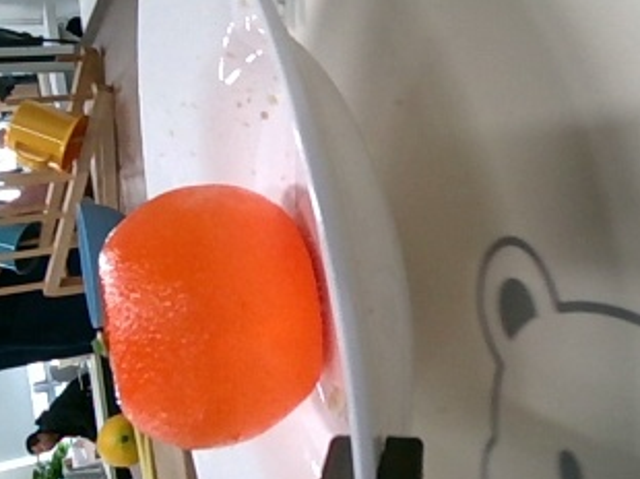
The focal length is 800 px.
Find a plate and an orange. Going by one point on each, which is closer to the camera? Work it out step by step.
Plate: pixel (242, 110), depth ≈ 25.9 cm
Orange: pixel (209, 281), depth ≈ 19.7 cm
Depths: 19.7 < 25.9
Closer to the camera: orange
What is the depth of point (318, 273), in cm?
21.3
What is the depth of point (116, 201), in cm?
93.1
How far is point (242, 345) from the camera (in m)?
0.197
